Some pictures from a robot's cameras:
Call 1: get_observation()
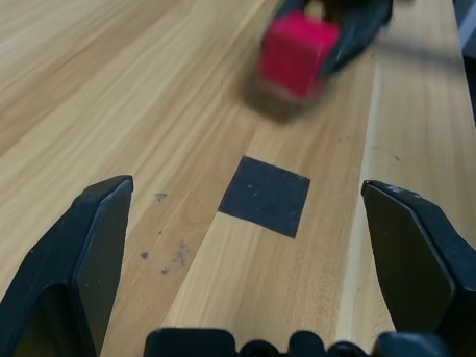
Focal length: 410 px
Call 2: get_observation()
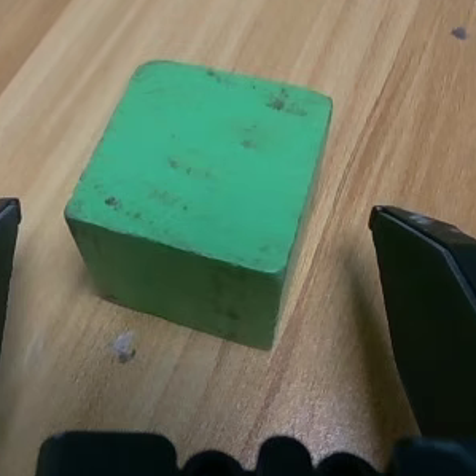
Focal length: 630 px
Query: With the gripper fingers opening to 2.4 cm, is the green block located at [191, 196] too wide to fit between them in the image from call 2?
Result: yes
